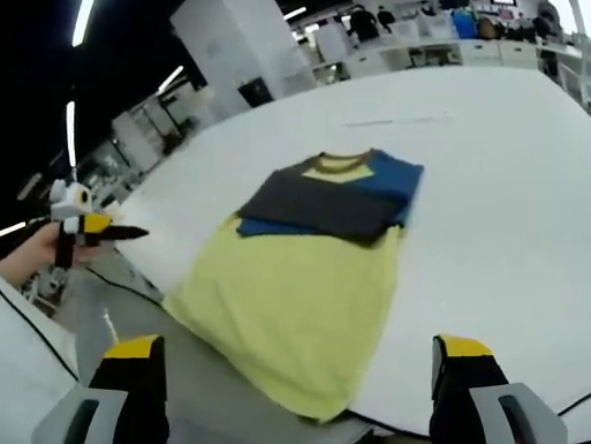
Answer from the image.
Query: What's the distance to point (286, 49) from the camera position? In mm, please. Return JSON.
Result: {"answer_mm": 2718}
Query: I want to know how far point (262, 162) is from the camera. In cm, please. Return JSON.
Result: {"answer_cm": 67.5}
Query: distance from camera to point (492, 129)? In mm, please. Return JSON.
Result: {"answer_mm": 346}
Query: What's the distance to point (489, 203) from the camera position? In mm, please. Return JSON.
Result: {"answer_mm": 249}
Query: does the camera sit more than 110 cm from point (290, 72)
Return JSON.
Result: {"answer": true}
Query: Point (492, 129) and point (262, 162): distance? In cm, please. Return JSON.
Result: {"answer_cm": 58.8}
